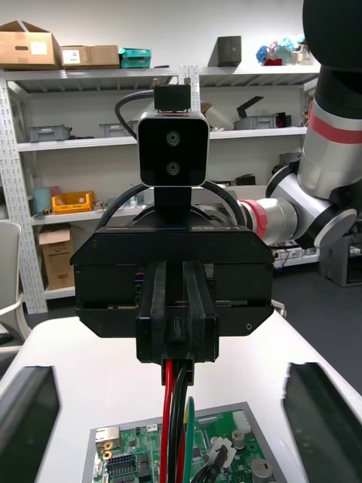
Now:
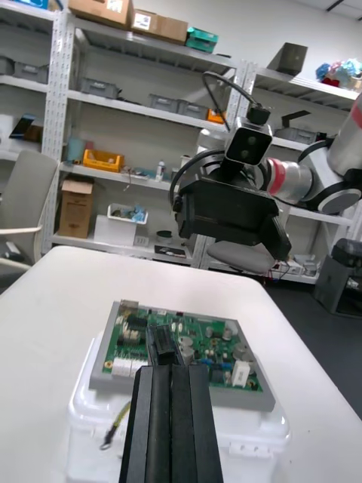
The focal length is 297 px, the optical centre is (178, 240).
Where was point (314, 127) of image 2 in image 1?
[272, 110]
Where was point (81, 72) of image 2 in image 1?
[26, 122]
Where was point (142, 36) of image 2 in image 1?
[76, 70]
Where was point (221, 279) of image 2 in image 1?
hidden
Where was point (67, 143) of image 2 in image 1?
[32, 196]
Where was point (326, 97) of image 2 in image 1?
[273, 78]
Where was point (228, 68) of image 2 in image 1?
[170, 77]
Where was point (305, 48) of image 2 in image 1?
[239, 37]
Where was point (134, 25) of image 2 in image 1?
[64, 62]
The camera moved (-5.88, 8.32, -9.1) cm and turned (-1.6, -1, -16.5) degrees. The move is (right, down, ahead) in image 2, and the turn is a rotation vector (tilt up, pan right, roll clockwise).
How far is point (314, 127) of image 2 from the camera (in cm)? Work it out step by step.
Same point in image 1: (272, 110)
Lens distortion: small
Without the rotation = (272, 110) rotated by (1.6, 1, 16.5) degrees = (314, 133)
Parallax in y = 133 − 127 = 6 px, too small to triangulate
Depth ≈ 327.2 cm
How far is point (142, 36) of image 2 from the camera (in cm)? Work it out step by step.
Same point in image 1: (76, 70)
Lens distortion: small
Without the rotation = (76, 70) rotated by (1.6, 1, 16.5) degrees = (134, 38)
Parallax in x = 134 − 142 = -8 px, too small to triangulate
Depth ≈ 256.2 cm
